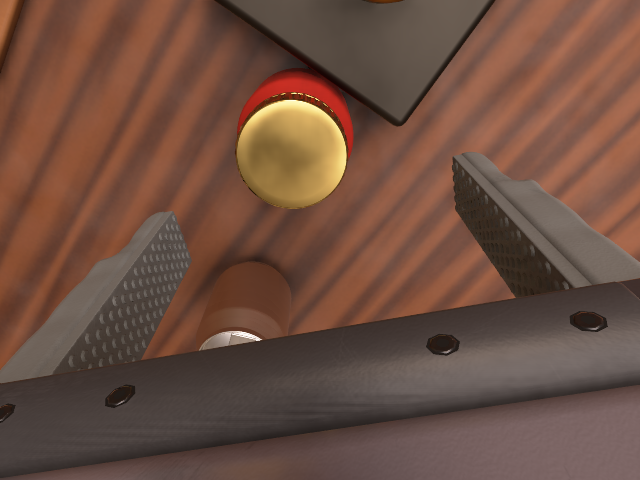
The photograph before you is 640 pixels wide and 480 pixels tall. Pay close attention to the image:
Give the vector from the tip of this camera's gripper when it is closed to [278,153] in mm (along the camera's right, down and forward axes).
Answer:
(-17, -27, 20)

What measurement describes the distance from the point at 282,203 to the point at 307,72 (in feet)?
0.258

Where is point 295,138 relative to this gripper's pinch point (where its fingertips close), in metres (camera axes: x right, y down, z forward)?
(-0.009, -0.033, 0.017)

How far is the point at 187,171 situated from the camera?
0.959ft

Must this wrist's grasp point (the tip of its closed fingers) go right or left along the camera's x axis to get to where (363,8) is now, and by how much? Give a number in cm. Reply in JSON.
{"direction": "right", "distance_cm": 2.3}

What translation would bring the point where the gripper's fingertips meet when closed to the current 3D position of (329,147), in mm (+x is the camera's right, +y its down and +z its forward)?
(6, -29, 19)

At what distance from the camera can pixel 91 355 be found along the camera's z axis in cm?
11.6

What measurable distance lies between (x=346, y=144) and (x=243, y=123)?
0.154ft

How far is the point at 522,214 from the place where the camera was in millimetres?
121

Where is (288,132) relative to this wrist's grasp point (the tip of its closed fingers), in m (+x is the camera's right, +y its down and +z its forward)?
(-0.012, -0.035, 0.016)

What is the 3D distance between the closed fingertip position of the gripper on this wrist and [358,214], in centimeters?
12.3

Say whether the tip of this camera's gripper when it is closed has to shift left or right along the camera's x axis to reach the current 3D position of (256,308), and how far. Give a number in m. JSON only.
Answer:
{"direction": "left", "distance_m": 0.034}

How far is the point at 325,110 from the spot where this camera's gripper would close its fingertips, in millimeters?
48

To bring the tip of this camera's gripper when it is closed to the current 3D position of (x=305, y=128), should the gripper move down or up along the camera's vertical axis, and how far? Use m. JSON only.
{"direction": "up", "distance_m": 0.037}

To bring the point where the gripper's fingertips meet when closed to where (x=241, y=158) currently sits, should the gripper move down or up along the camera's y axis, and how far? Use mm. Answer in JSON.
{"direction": "up", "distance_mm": 25}

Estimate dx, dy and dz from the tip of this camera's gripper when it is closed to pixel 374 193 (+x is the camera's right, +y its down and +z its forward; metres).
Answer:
(0.037, -0.019, 0.113)

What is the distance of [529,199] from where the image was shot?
12.7 centimetres

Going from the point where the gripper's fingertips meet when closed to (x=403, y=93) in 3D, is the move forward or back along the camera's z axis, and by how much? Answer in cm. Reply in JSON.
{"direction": "forward", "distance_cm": 5.7}

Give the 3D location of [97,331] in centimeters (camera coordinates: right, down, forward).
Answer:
(-5.8, 2.4, 12.0)

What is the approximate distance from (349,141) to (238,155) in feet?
0.194
